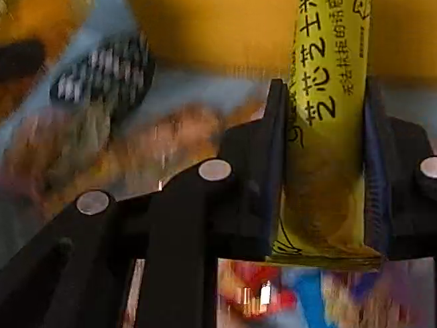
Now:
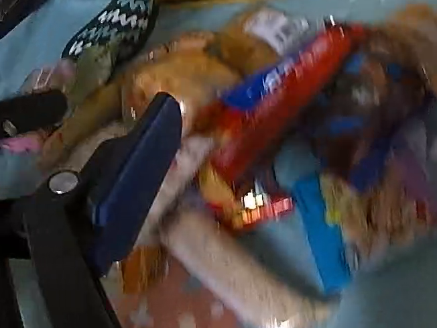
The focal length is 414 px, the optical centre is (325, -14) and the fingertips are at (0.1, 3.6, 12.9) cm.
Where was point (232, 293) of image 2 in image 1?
out of view
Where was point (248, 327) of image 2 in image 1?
out of view
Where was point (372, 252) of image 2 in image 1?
out of view
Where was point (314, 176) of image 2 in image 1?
[316, 279]
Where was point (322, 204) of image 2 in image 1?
[322, 303]
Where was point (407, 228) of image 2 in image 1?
[391, 326]
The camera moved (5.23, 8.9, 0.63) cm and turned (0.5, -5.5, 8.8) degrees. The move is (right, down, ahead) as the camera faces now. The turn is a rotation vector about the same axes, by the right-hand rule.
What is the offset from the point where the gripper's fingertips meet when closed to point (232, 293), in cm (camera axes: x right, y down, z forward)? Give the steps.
Match in image 1: out of view, so can't triangulate
Depth ≈ 16.2 cm
Right of the camera ≈ -4.7 cm
Down from the camera ≈ 15.4 cm
Offset = (right, down, depth) - fingertips = (-4.7, 15.4, 16.2) - (0.1, 3.6, 12.9) = (-4.8, 11.8, 3.3) cm
Would closing now pinch that exact spot? no
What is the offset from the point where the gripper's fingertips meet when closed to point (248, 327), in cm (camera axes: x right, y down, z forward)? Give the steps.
Match in image 1: out of view, so can't triangulate
Depth ≈ 16.2 cm
Right of the camera ≈ -4.1 cm
Down from the camera ≈ 18.2 cm
Offset = (right, down, depth) - fingertips = (-4.1, 18.2, 16.2) - (0.1, 3.6, 12.9) = (-4.2, 14.6, 3.3) cm
Would closing now pinch that exact spot? no
